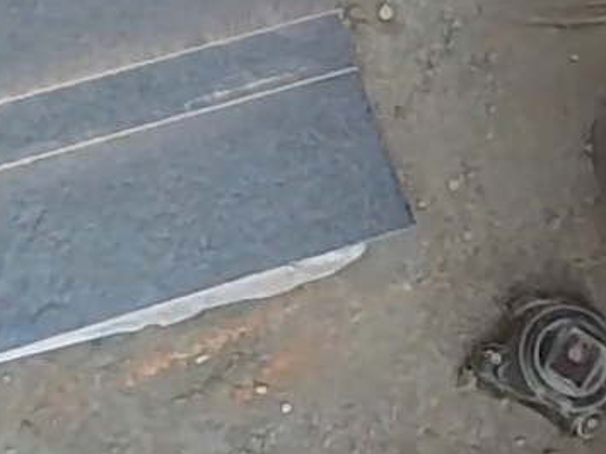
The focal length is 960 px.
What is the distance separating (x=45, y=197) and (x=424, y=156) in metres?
0.24

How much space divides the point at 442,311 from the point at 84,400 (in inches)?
8.62

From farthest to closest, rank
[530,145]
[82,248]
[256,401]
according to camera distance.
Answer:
[530,145], [256,401], [82,248]

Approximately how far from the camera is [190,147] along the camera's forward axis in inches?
19.62

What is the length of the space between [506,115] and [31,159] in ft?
1.00

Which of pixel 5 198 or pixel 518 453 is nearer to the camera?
pixel 5 198

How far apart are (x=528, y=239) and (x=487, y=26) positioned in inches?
5.64

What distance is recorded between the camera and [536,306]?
571mm

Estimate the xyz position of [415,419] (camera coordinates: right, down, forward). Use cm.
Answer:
(6.5, 11.1, 57.3)

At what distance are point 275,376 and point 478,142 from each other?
0.20 meters

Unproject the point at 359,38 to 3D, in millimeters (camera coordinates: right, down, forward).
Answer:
(36, -123, 624)

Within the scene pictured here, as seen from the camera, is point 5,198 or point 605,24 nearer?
point 5,198

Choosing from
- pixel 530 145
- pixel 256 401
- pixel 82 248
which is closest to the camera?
pixel 82 248

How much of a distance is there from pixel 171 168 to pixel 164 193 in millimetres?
14

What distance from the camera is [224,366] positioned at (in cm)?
56.1

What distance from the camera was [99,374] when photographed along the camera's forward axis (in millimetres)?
559

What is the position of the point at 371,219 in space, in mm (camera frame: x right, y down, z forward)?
(35, -4, 502)

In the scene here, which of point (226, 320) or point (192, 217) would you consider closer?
point (192, 217)

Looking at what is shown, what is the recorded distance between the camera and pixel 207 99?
50.6 centimetres

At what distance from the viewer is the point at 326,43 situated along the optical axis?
1.708ft

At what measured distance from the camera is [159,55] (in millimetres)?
508

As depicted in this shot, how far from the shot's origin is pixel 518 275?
60.5 centimetres

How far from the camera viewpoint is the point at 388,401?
571 mm
